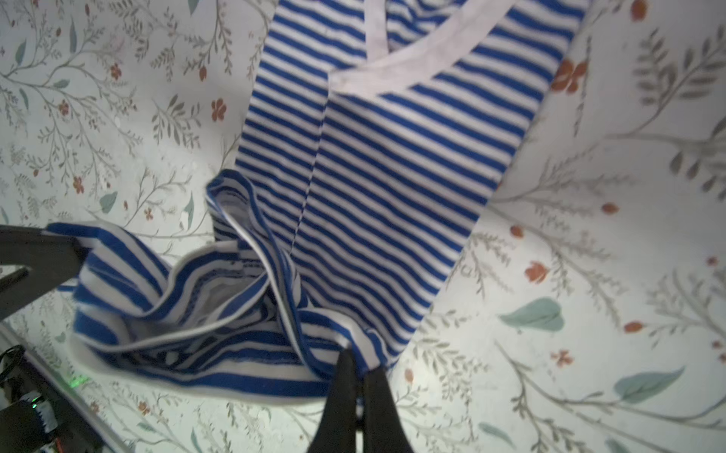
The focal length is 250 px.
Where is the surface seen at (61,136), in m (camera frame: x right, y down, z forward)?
(-0.323, -0.085, 0.273)

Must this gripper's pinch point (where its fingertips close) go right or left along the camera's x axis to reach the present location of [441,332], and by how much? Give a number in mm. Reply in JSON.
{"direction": "right", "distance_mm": 55}

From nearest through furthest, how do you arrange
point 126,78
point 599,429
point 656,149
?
point 656,149 → point 599,429 → point 126,78

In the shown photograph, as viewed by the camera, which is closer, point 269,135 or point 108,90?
point 269,135

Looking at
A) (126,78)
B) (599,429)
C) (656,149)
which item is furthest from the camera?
(126,78)

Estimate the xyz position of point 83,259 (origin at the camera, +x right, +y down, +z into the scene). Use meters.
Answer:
(-0.124, 0.017, 0.113)

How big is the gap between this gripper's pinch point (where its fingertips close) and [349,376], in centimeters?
1.9

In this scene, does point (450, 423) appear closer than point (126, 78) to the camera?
Yes

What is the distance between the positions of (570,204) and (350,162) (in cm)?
12.8

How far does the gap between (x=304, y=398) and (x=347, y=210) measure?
103 mm

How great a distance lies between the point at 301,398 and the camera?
0.308ft

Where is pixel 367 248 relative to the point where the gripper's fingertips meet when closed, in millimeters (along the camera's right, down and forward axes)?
(6, -33, 75)

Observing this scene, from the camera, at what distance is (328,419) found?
0.06 m

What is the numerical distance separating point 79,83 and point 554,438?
48.5 centimetres

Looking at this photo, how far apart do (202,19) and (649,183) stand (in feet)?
1.02

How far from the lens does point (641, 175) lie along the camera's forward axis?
128mm

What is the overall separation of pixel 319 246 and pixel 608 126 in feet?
0.58

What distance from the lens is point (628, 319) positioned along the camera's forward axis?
0.14 metres

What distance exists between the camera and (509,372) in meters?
0.16

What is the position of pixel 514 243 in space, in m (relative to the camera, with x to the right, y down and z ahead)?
(0.090, 0.013, 0.149)

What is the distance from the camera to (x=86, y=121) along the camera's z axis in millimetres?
258

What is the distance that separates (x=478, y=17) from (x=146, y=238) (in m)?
0.32

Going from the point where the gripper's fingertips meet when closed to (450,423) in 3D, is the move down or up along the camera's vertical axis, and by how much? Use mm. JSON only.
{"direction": "down", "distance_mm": 80}

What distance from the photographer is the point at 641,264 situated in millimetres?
132

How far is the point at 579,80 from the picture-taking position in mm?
132

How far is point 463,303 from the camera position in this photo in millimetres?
162
